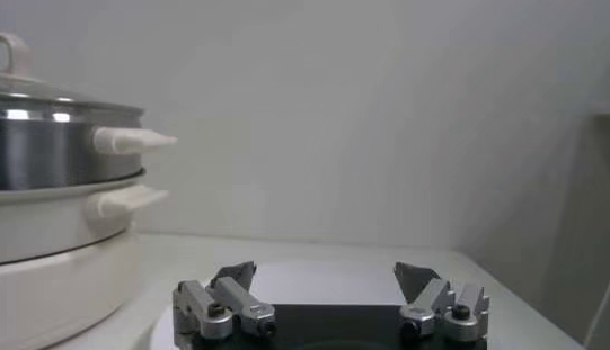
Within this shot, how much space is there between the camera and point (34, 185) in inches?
11.81

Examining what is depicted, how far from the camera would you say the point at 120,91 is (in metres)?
0.68

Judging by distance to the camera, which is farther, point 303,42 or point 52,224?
point 303,42

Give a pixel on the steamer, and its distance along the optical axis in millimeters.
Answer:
(35, 154), 300 millimeters

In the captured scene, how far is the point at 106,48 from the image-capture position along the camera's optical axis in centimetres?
66.8

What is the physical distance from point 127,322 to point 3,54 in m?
0.59

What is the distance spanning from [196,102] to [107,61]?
0.565 ft

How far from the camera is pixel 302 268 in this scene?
1.627 feet

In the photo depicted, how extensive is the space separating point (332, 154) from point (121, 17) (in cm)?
44.2

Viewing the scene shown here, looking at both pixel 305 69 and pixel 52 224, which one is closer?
pixel 52 224

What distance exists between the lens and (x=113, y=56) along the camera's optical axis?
0.67 m

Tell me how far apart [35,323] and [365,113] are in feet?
1.83

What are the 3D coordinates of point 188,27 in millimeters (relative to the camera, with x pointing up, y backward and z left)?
(258, -661, 203)

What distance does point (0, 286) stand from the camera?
29.2cm

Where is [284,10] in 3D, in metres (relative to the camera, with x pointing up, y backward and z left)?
(0.286, -0.657, 0.035)

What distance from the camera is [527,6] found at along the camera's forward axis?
66.0 centimetres

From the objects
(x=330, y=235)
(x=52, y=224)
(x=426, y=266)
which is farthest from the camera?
(x=330, y=235)

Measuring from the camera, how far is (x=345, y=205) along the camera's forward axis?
0.71m
